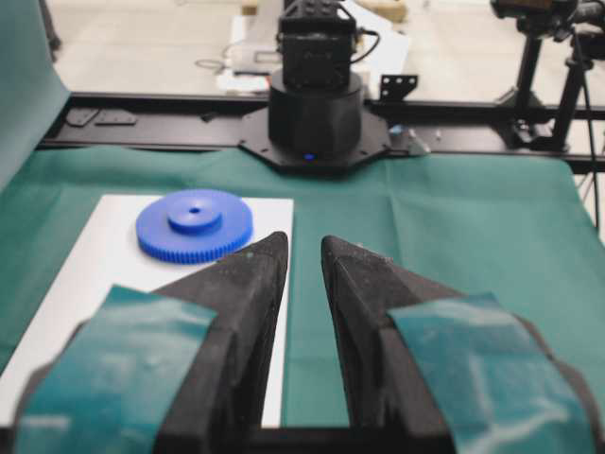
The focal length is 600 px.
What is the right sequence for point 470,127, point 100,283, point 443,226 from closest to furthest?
1. point 100,283
2. point 443,226
3. point 470,127

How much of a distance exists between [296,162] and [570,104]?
378 millimetres

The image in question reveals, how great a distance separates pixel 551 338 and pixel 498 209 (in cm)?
20.8

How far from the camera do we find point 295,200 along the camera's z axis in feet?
2.313

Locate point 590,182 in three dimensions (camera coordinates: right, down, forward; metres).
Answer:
(0.378, -0.052, 0.764)

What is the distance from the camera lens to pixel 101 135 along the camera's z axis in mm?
841

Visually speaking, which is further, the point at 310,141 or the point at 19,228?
the point at 310,141

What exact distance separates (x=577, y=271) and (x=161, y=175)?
482 millimetres

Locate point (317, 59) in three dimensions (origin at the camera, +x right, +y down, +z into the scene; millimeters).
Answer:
(29, -197, 724)

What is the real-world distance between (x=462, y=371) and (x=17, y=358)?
1.618 feet

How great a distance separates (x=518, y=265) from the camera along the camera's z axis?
0.610 meters

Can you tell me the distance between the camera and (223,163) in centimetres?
77.4

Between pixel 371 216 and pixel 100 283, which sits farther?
pixel 371 216

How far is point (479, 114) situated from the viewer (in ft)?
3.019

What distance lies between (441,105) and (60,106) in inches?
22.31

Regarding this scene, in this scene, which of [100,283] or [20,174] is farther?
[20,174]

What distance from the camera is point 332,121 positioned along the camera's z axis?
2.460ft

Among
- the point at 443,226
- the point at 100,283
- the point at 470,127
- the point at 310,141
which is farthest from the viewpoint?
the point at 470,127

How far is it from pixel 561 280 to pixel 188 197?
39.7 centimetres

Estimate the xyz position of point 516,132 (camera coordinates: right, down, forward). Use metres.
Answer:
(0.323, -0.130, 0.869)

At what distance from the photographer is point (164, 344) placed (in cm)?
7.8

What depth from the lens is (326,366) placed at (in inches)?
19.35

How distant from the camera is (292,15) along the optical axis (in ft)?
2.325
